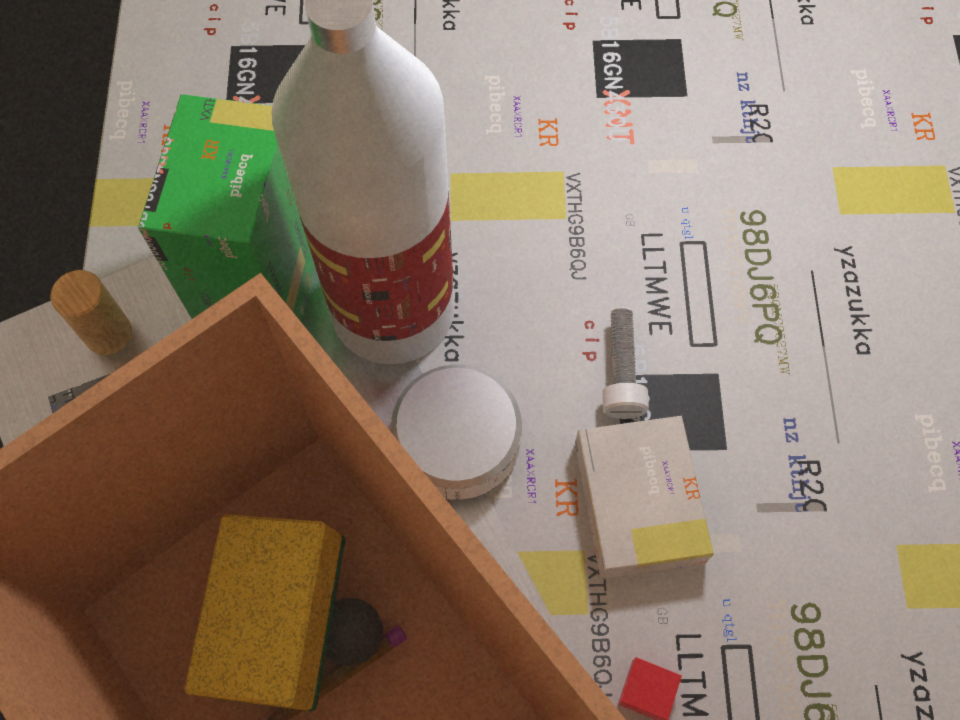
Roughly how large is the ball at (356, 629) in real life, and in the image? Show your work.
Real size ≈ 3.8 cm
Opposite edges: (350, 665), (361, 600)
Size in pixels = sqrt((361 - 350)^2 + (665 - 600)^2) = 66 px
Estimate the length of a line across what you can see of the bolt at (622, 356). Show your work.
Real size ≈ 7.7 cm
Opposite edges: (619, 308), (626, 418)
Size in pixels = sqrt((626 - 619)^2 + (418 - 308)^2) = 110 px
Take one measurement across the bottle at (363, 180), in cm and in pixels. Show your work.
Real size ≈ 8.4 cm
Opposite edges: (290, 185), (447, 176)
Size in pixels = sqrt((447 - 290)^2 + (185 - 176)^2) = 157 px
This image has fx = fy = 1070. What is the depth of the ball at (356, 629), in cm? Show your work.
Distance from the camera = focal length * real size / size in pixels = 1070 * 3.8 / 66 = 61.6 cm
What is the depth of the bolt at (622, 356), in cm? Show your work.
Distance from the camera = focal length * real size / size in pixels = 1070 * 7.7 / 110 = 74.9 cm
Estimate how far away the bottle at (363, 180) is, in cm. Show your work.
Distance from the camera = focal length * real size / size in pixels = 1070 * 8.4 / 157 = 57.2 cm
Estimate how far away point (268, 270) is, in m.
0.652
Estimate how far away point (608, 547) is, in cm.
66.7
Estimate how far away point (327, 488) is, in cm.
70.6
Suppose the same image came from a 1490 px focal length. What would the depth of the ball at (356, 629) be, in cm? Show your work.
Distance from the camera = focal length * real size / size in pixels = 1490 * 3.8 / 66 = 85.8 cm
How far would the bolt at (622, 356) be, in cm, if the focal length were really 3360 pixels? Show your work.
Distance from the camera = focal length * real size / size in pixels = 3360 * 7.7 / 110 = 235.2 cm
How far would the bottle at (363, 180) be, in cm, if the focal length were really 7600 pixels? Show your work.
Distance from the camera = focal length * real size / size in pixels = 7600 * 8.4 / 157 = 406.6 cm
